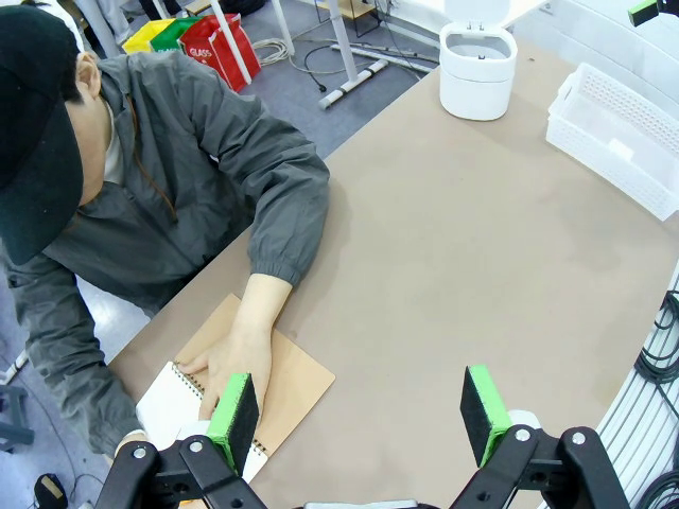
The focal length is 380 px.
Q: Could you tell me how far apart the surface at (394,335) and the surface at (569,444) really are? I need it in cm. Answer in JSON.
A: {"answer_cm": 42.2}
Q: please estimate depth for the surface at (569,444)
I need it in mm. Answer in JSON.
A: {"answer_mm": 80}
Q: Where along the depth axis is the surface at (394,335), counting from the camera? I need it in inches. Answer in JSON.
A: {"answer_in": 19.6}
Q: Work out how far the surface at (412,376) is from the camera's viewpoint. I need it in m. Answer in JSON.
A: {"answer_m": 0.470}
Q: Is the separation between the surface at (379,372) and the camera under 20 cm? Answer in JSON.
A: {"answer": false}
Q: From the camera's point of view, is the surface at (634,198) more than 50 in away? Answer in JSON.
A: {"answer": false}
